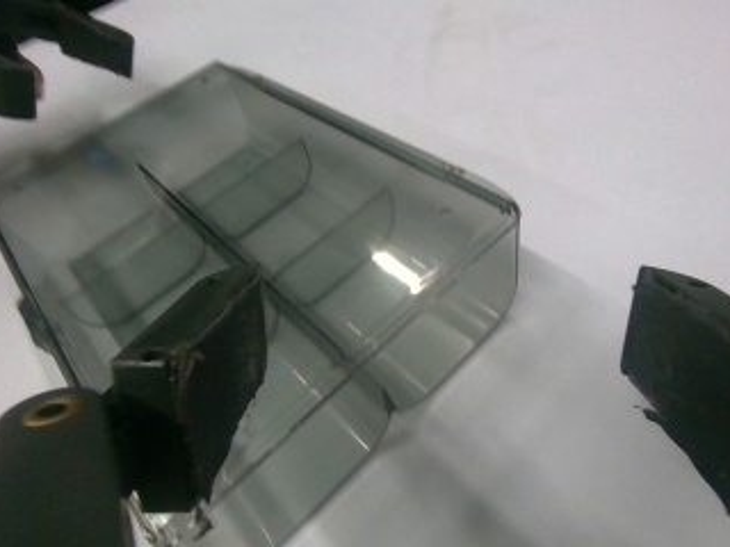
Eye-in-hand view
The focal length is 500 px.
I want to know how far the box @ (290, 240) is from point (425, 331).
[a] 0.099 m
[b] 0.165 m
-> [a]
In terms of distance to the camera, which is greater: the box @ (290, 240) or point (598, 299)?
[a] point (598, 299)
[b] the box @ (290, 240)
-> [b]
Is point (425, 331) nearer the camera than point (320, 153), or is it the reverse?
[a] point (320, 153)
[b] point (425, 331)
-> [b]
